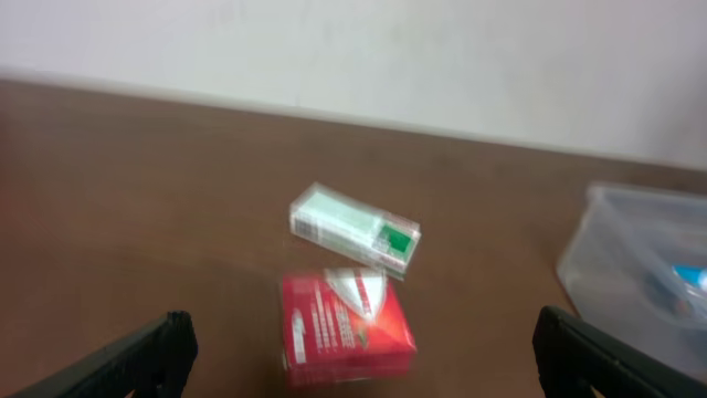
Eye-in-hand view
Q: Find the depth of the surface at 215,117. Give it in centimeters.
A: Somewhere near 55.5 cm.
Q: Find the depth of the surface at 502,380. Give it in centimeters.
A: I'd estimate 26.2 cm.
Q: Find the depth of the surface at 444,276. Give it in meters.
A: Depth: 0.343 m.
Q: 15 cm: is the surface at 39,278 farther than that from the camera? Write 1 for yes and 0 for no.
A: 1
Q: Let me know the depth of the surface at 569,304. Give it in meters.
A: 0.335 m or so.
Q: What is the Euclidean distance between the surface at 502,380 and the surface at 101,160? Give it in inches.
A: 18.6 in
